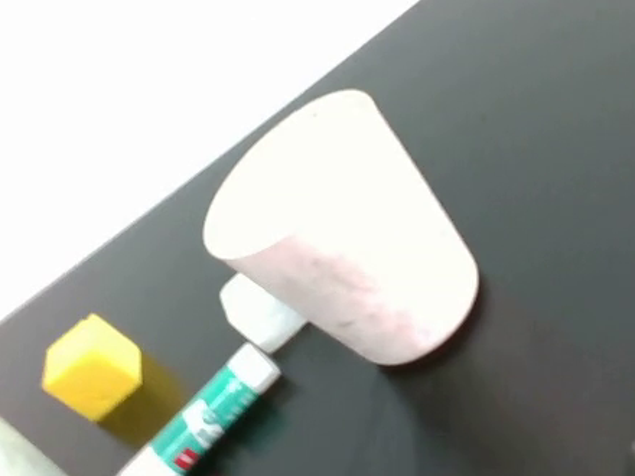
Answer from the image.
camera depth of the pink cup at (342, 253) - 10.0 inches
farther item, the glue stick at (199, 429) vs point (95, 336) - Point (95, 336)
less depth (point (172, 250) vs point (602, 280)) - Point (602, 280)
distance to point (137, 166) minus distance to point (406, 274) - 14.0 inches
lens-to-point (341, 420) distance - 11.7 inches
